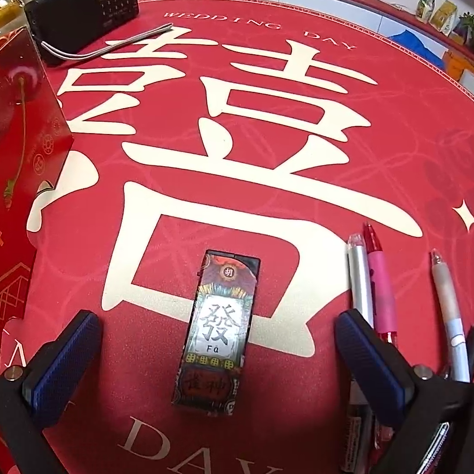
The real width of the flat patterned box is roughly 0.02 m.
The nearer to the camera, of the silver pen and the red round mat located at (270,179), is the silver pen.
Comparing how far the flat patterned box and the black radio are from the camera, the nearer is the flat patterned box.
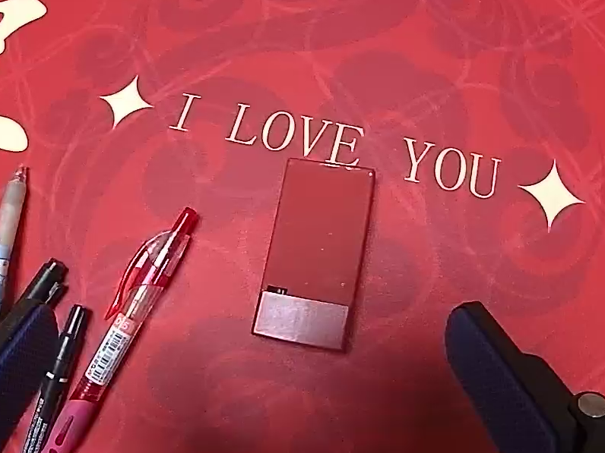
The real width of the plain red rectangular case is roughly 0.03 m.
